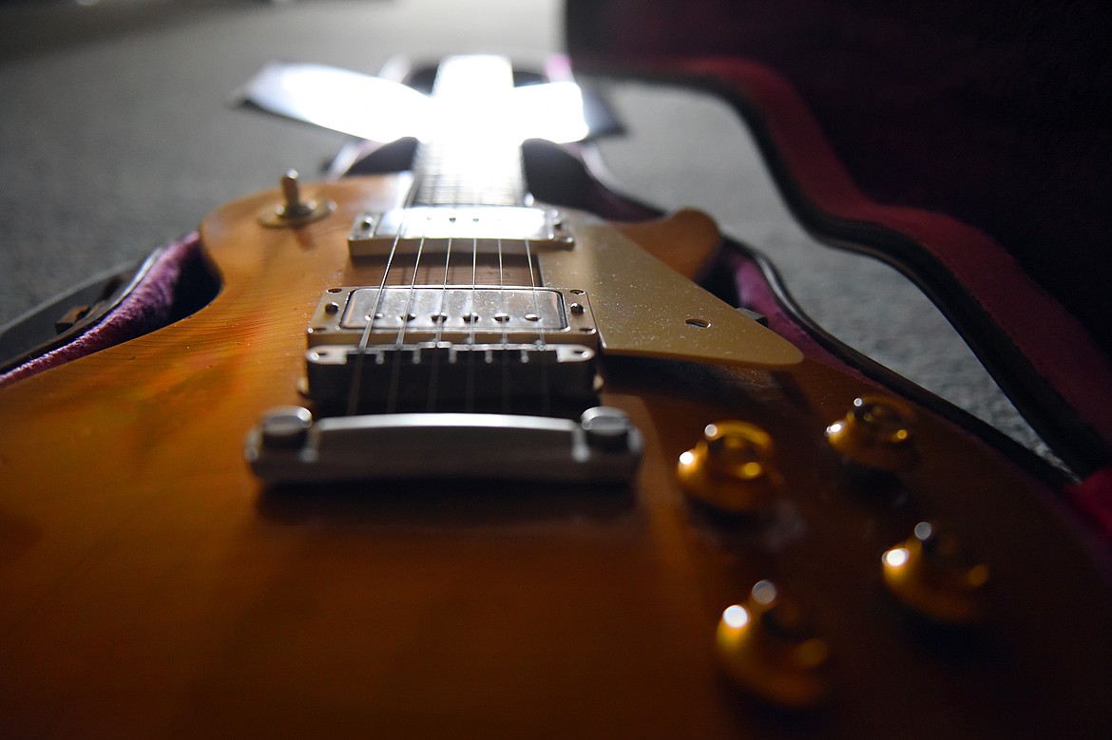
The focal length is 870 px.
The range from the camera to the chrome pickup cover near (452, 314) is 276 mm.
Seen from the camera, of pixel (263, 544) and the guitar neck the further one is the guitar neck.
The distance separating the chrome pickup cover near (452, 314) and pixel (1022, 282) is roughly 205 mm.
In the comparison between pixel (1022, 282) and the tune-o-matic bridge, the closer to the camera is the tune-o-matic bridge.
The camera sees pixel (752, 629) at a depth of 184 mm.
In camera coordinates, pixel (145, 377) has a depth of 267 mm.
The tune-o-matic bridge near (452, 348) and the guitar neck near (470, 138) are 250 mm apart.
